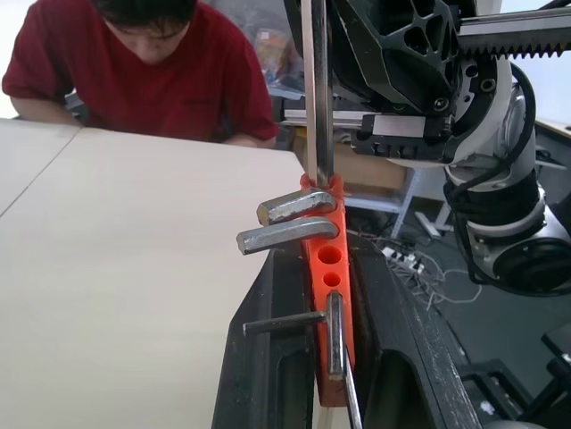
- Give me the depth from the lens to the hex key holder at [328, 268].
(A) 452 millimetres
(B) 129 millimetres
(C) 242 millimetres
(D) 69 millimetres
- D
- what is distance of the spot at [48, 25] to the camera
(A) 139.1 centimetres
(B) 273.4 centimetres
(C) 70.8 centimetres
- C
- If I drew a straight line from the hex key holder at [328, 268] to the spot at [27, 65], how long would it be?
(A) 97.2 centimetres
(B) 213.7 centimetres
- A
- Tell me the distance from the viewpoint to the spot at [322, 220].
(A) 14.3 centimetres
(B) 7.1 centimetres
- B
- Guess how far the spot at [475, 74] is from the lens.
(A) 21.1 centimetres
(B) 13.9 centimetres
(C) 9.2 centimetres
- B
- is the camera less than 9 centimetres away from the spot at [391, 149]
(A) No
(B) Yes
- A
